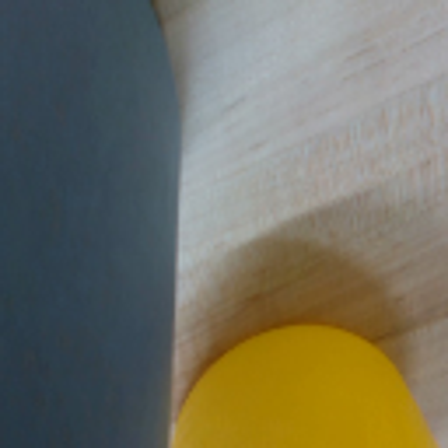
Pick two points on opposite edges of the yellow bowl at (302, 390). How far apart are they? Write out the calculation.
Real span ~ 6.4 cm
Edges: (194, 386), (404, 386)
Span in pixels = 404 - 194 = 210 px
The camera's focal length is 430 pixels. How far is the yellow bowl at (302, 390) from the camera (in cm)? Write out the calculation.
Distance = focal length * real span / span in pixels = 430 * 6.4 / 210 = 13.1 cm
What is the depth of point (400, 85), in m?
0.106
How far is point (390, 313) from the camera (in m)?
0.140
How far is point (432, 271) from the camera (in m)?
0.133
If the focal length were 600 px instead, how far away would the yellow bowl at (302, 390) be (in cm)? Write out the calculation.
Distance = focal length * real span / span in pixels = 600 * 6.4 / 210 = 18.3 cm
